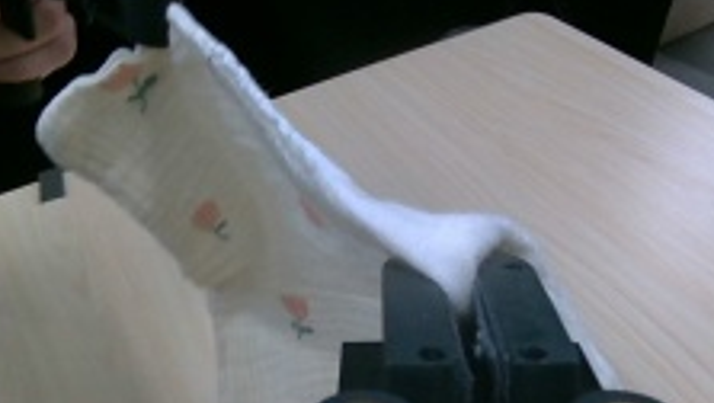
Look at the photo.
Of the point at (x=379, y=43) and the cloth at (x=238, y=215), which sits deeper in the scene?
point at (x=379, y=43)
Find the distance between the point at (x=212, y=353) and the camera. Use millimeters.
432
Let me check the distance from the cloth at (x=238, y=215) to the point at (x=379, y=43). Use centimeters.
111.1
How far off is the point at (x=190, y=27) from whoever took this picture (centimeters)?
23.8
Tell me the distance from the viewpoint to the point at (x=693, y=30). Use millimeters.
2065
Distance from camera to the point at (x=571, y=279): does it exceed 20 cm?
Yes
